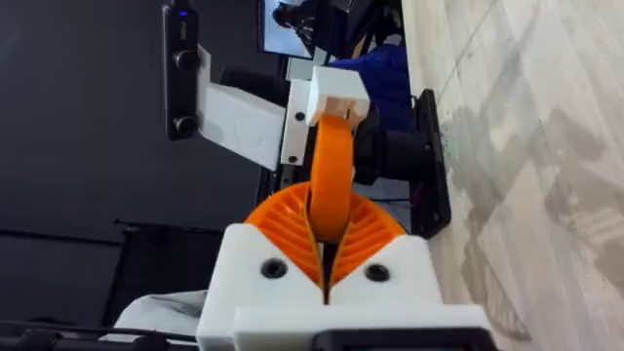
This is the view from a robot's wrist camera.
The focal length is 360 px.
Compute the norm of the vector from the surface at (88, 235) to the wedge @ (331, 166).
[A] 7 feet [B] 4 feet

[A] 7 feet

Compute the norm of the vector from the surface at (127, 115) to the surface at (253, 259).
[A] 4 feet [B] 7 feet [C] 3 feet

[B] 7 feet

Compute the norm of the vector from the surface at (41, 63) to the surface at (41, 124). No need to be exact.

1 foot

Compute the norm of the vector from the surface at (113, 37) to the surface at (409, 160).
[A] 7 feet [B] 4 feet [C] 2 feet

[A] 7 feet

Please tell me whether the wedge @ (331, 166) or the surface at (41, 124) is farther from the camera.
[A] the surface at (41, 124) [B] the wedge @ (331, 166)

[A] the surface at (41, 124)

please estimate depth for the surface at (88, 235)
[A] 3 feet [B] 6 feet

[B] 6 feet

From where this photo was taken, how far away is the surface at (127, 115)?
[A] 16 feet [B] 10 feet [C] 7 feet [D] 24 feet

[C] 7 feet

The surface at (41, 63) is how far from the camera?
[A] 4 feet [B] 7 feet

[B] 7 feet

